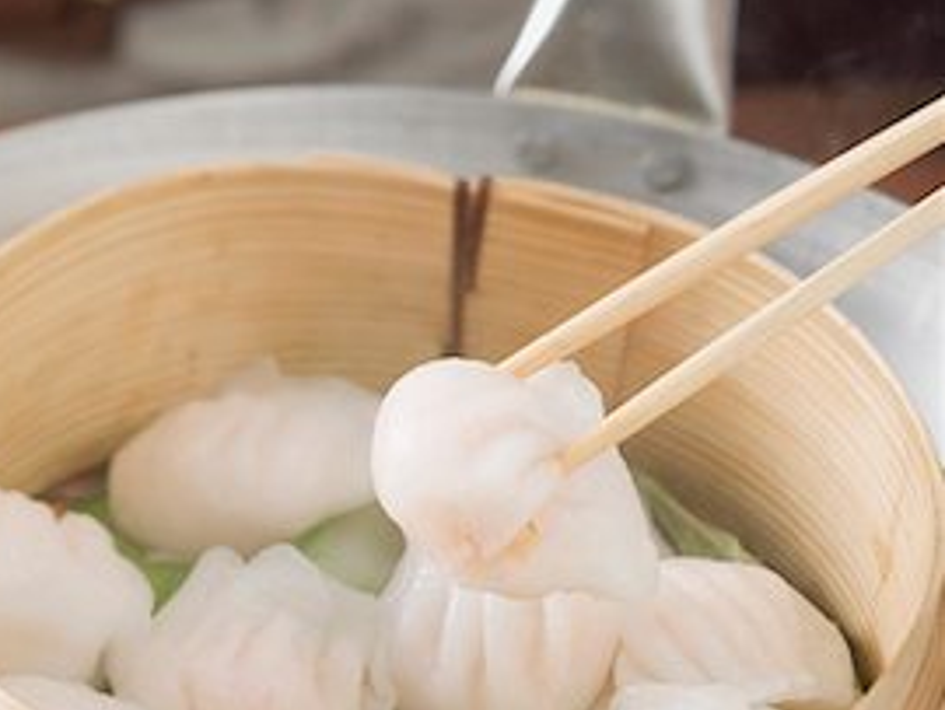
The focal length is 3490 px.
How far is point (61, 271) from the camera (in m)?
0.681
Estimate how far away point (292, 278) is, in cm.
72.4
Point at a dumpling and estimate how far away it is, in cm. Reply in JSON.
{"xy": [264, 669], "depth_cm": 63.0}
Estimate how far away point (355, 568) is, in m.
0.681
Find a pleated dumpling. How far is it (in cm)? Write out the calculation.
Location: (512, 484)
Opposite edges: (386, 396), (652, 582)
Size in the image = √((652 - 386)² + (582 - 396)²) = 325 px
Actual size ≈ 5.5 cm
Distance = focal length × actual size / size in the image = 3490 × 5.5 / 325 = 59.1 cm
